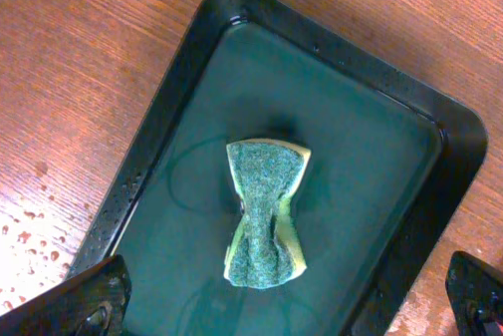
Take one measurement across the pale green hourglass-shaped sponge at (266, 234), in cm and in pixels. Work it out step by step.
True size ≈ 9.6 cm
Edges: (265, 288), (269, 140)
Size in pixels = sqrt((269 - 265)^2 + (288 - 140)^2) = 148 px
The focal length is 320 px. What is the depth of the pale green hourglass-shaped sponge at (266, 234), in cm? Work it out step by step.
Depth = focal length * true size / size in pixels = 320 * 9.6 / 148 = 20.8 cm
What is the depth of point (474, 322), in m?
0.083
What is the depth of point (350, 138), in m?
0.230
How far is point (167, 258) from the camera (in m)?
0.230
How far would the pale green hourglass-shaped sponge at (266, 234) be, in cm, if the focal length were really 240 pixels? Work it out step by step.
Depth = focal length * true size / size in pixels = 240 * 9.6 / 148 = 15.6 cm
